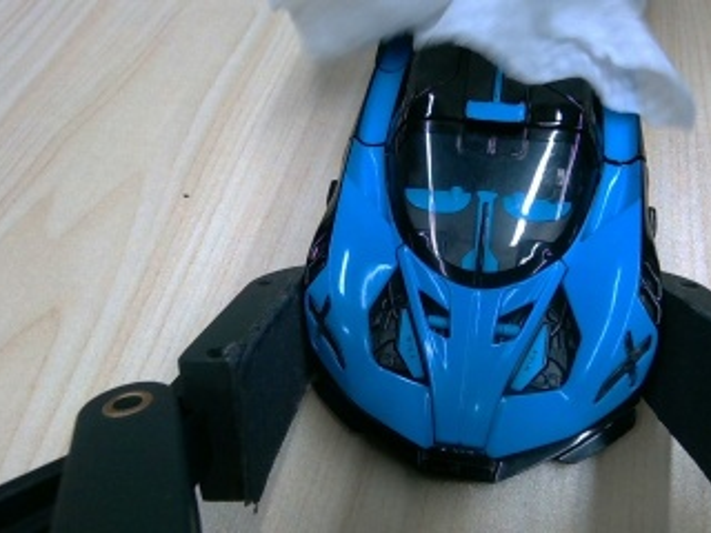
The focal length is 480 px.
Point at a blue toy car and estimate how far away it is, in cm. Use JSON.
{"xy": [483, 289], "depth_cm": 7.9}
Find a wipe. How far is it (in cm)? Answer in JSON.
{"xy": [552, 38], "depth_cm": 9.2}
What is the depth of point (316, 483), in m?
0.097
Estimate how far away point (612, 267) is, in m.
0.079
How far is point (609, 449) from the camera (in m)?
0.096
